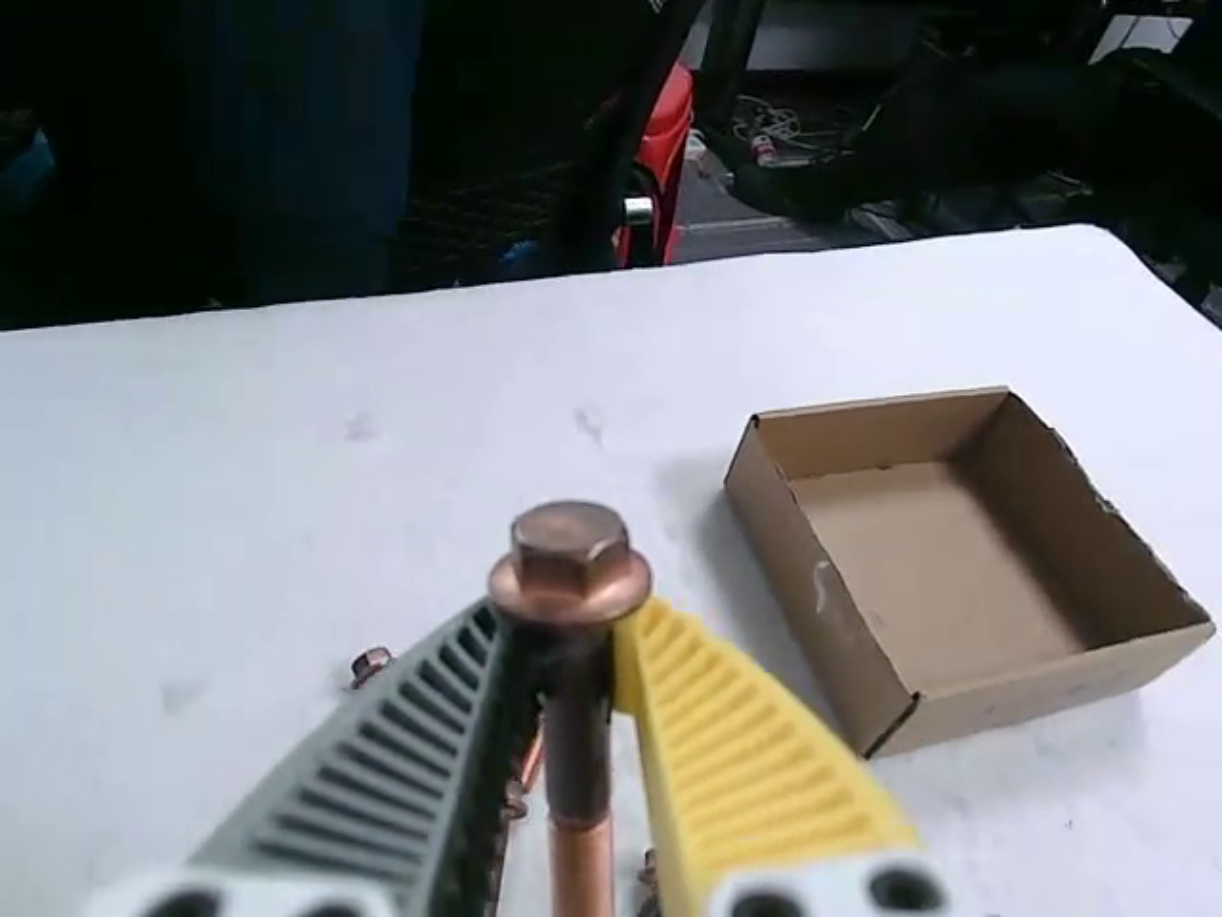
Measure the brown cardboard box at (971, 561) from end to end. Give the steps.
Real size ≈ 15.3 cm
Edges: (894, 400), (1044, 714)
Size in pixels = √((1044 - 894)² + (714 - 400)²) = 348 px
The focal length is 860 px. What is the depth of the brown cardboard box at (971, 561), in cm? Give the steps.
Depth = focal length · real size / size in pixels = 860 · 15.3 / 348 = 37.8 cm
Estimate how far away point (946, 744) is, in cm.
35.3
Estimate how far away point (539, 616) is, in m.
0.112
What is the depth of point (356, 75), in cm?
44.0
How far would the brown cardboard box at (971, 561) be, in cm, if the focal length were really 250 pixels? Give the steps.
Depth = focal length · real size / size in pixels = 250 · 15.3 / 348 = 11.0 cm
